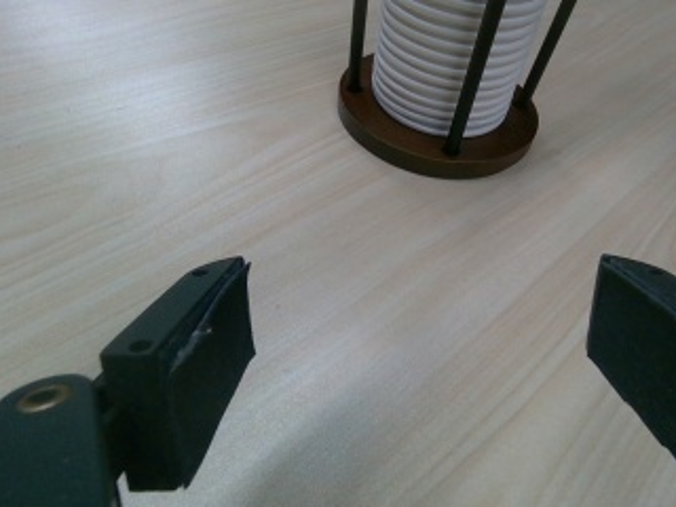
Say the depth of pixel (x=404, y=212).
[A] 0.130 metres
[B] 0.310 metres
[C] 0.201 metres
[C]
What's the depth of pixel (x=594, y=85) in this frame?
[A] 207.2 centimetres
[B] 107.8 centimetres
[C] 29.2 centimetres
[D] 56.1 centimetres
[C]
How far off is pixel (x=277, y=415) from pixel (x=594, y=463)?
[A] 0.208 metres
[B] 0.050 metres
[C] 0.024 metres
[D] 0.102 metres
[D]
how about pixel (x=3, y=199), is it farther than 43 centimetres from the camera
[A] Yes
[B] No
[B]
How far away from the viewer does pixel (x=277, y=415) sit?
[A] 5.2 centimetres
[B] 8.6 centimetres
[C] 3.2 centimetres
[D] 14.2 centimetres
[D]
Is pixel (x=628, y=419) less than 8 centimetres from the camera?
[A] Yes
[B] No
[B]
